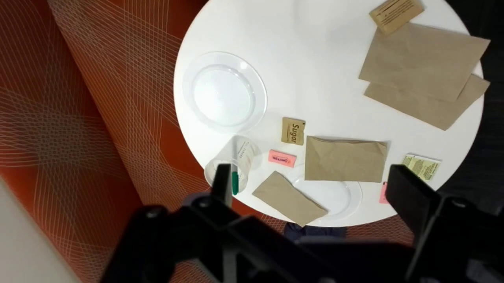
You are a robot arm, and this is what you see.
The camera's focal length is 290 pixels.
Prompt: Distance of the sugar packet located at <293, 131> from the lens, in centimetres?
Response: Close to 62 cm.

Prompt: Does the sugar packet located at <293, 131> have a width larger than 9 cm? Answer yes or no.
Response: No

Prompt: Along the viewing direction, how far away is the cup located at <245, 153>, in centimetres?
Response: Maybe 65 cm.

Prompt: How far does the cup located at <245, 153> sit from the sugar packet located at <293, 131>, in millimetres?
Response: approx 121 mm

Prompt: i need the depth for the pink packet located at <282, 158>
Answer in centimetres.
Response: Depth: 67 cm.

